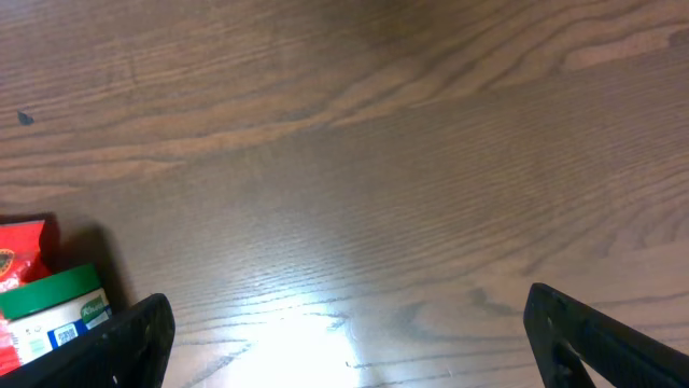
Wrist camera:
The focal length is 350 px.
- Which side of the fingers is the red snack packet at 23,267 on, and how far over, in m? Reply in plain English.
- 0.282 m left to line up with the red snack packet at 23,267.
- Moving forward 0.35 m along where it's aimed, does the hand stay short of the red snack packet at 23,267?
- Nope.
